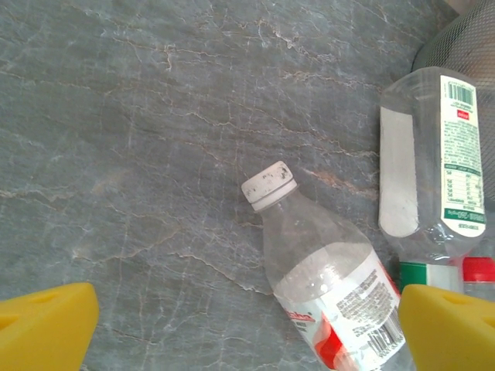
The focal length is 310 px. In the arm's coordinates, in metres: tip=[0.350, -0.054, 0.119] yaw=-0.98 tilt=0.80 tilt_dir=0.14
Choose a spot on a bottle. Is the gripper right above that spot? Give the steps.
Bottle: pixel (332, 286)
Going straight down, the gripper lands at: (178, 281)
Gap right in the image ≈ 0.070 m
Gap up in the image ≈ -0.001 m
Image right, in the arm's axes = (cos(yaw), sin(yaw)) = (cos(-0.98), sin(-0.98)) = (0.557, -0.830)
Image up, in the arm's axes = (-sin(yaw), cos(yaw)) = (0.830, 0.557)
Move = gap right · image right + gap up · image up = 0.070 · (0.557, -0.830) + (-0.001) · (0.830, 0.557) = (0.038, -0.059) m
Goal = tip + move = (0.350, -0.054) + (0.038, -0.059) = (0.388, -0.113) m
Length of the move = √(0.038² + (-0.059)²) = 0.070 m
Lined up (within 0.02 m)? 0.070 ≥ 0.02, so no
